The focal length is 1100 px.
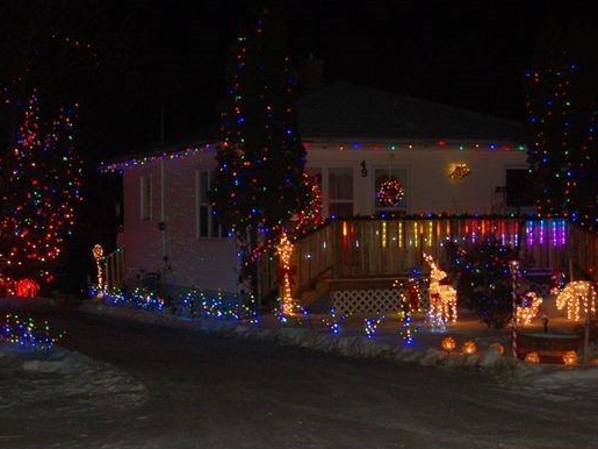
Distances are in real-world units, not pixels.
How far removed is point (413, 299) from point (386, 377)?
730 centimetres

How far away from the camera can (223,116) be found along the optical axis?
23318 millimetres

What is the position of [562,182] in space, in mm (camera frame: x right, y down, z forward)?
(5689, -914, 24108)

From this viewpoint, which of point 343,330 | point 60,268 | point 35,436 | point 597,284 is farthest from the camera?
point 60,268

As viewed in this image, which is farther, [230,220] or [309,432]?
[230,220]

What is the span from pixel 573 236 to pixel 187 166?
384 inches

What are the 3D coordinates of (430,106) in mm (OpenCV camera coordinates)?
(3256, -2929, 27594)

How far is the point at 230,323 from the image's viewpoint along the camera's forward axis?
68.9ft

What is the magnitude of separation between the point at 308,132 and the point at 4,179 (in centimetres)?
734

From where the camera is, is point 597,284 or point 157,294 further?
point 157,294

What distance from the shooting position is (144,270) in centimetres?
3127

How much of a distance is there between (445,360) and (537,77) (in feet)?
36.7

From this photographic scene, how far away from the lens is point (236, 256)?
24954 mm

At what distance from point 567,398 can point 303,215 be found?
11150 millimetres

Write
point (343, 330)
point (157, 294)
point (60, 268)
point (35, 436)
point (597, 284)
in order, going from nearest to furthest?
point (35, 436) < point (343, 330) < point (597, 284) < point (157, 294) < point (60, 268)

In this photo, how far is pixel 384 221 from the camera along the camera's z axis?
22471 mm

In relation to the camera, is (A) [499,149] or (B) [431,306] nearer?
(B) [431,306]

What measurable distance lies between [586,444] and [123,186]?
25.8m

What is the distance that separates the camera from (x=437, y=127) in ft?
84.3

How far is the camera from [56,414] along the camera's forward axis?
11751 millimetres

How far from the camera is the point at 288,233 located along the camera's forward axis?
2322 cm

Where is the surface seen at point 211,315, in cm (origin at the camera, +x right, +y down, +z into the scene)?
(-183, 191, 2301)

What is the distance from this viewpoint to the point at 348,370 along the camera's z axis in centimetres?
1510
